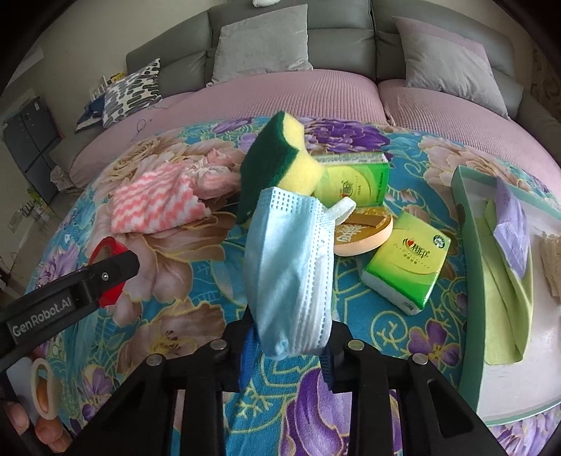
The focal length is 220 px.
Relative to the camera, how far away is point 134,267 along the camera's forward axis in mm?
124

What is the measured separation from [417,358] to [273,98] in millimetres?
494

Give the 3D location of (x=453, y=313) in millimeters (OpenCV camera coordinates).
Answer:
(122, 47, 116)

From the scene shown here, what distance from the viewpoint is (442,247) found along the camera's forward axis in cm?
12.4

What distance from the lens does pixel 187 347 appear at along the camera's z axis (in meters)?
0.135

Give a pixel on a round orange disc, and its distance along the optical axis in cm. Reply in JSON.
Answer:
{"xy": [364, 235], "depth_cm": 12.9}

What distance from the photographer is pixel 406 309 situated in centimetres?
12.1

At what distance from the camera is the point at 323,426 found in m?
0.096

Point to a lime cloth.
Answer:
(505, 302)

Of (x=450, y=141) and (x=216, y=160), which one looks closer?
(x=216, y=160)

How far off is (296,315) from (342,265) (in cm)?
8.1

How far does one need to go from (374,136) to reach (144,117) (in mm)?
901

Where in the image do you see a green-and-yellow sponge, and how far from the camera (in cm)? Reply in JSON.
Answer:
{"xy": [277, 165], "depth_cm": 13.0}

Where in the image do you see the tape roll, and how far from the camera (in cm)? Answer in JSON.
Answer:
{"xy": [107, 260], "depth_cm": 10.2}

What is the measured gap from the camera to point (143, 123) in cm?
55.0

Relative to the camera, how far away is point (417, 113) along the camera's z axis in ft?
1.059

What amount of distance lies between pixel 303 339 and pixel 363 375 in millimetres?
29

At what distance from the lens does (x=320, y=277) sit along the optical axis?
8.8cm

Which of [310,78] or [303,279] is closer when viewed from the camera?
[303,279]

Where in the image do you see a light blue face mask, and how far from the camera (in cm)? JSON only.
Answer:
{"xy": [291, 267], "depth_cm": 8.8}

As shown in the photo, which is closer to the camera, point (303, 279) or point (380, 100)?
point (303, 279)

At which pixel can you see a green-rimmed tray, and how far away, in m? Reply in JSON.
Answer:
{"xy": [466, 225], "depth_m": 0.135}

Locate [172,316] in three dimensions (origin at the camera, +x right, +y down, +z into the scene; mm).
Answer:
(-89, 55, 150)
